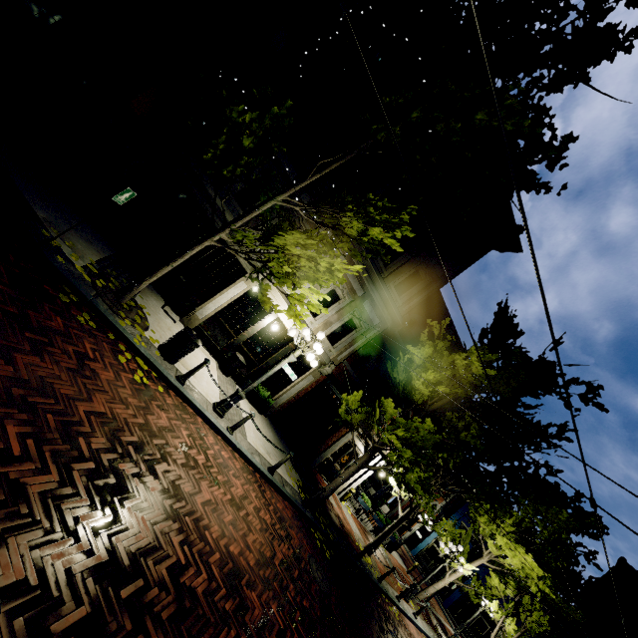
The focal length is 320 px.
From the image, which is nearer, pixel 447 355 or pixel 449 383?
pixel 449 383

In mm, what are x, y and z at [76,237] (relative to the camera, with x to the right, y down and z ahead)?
(-6022, -2016, 7914)

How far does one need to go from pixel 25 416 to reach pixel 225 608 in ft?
12.1

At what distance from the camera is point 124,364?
6.33 m

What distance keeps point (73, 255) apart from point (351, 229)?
21.0 ft

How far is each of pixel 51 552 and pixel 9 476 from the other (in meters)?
0.83

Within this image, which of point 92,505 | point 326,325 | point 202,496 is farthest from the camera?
point 326,325

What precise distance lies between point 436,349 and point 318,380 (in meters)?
5.49

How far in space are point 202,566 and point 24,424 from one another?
3088 mm

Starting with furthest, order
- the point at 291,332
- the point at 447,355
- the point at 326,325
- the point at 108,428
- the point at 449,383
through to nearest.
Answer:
the point at 326,325 > the point at 447,355 > the point at 449,383 > the point at 291,332 > the point at 108,428

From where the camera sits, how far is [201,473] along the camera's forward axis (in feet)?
20.7

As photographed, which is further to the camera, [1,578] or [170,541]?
[170,541]

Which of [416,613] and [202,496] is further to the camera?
[416,613]

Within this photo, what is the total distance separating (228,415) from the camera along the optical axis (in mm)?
9570

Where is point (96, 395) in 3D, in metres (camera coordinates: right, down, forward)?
(-3.47, 1.19, 4.96)

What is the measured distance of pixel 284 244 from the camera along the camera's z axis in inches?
261

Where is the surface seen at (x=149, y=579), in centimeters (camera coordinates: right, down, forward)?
(-197, 302, 369)

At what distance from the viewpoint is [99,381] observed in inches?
207

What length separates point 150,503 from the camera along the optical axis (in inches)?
177

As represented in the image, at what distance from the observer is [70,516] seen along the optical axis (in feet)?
11.0

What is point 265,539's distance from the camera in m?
6.89

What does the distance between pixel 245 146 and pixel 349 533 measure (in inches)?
593

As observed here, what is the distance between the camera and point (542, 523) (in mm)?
15164
